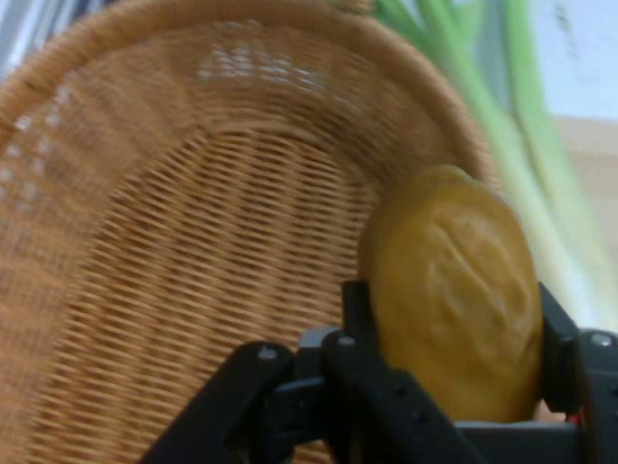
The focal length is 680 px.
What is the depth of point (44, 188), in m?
0.38
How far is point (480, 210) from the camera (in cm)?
16.3
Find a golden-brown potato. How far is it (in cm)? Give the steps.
Location: (455, 288)
Edges: (375, 322), (536, 277)
Apparent span = sqrt((536 - 375)**2 + (322 - 277)**2) = 167 px
Actual span ~ 3.9 cm
Distance from the camera = focal length * actual span / apparent span = 680 * 3.9 / 167 = 15.9 cm
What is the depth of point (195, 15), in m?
0.37
